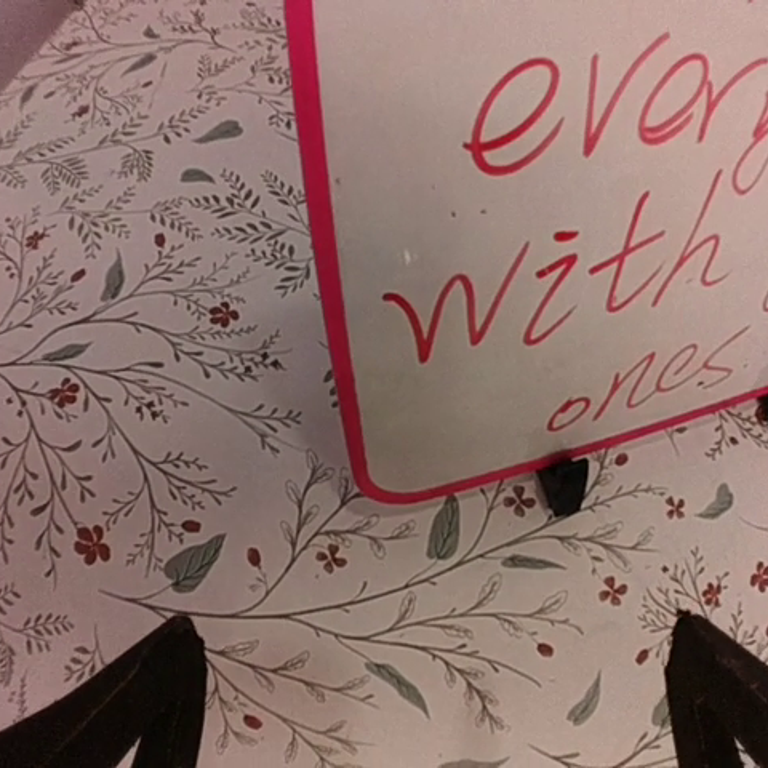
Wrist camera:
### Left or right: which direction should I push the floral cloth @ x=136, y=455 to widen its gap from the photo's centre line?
Left.

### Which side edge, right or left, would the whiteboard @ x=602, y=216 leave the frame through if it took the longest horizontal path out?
Left.

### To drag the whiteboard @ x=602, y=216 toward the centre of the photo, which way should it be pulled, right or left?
Left.

